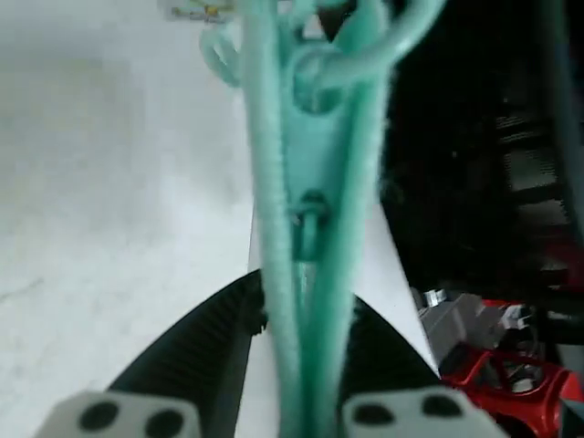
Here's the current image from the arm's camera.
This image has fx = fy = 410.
> What's the z-distance of the teal pouch @ (306, 174) from the camera?
A) 10 centimeters
B) 33 centimeters
C) 5 centimeters
D) 18 centimeters
A
> Judge whether pixel (293, 239) lies more than 4 centimeters away from the camera.
A) No
B) Yes
B
> What depth does the camera see pixel (314, 224) at?
A) 18 centimeters
B) 33 centimeters
C) 5 centimeters
D) 10 centimeters
D
> Looking at this photo, what's the depth of pixel (188, 53)?
A) 19 centimeters
B) 36 centimeters
C) 10 centimeters
B
> Is pixel (408, 365) further away from the camera than pixel (235, 254)?
A) Yes
B) No
B
> Distance from pixel (314, 224) to the teal pouch @ (306, 174)?
1 centimeter
